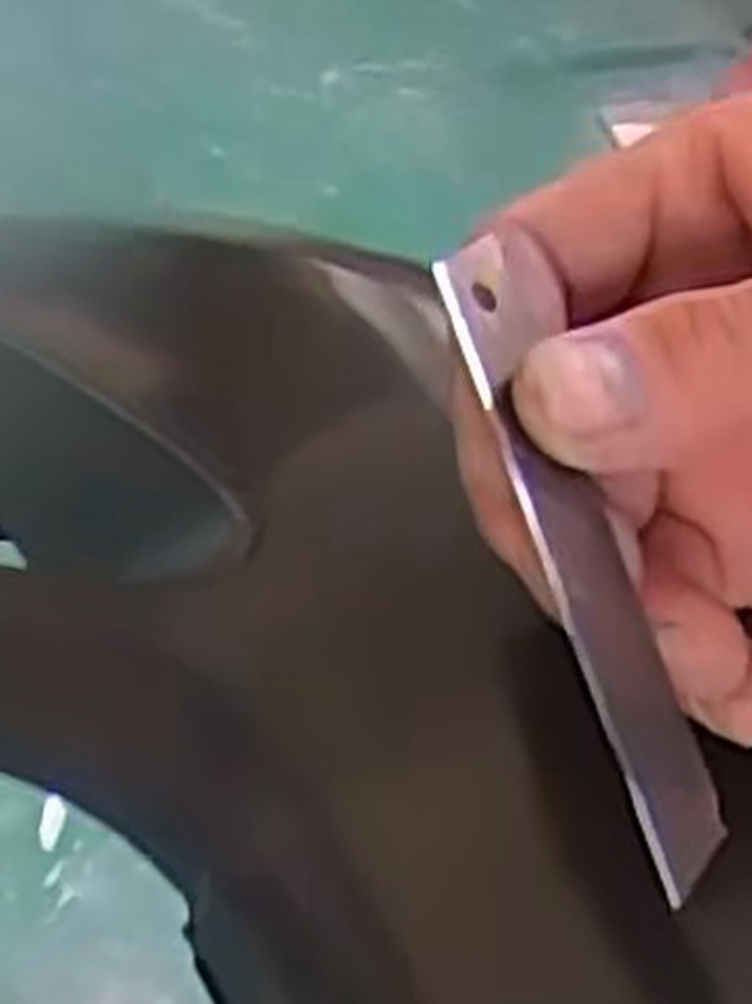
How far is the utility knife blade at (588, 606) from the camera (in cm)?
22.8
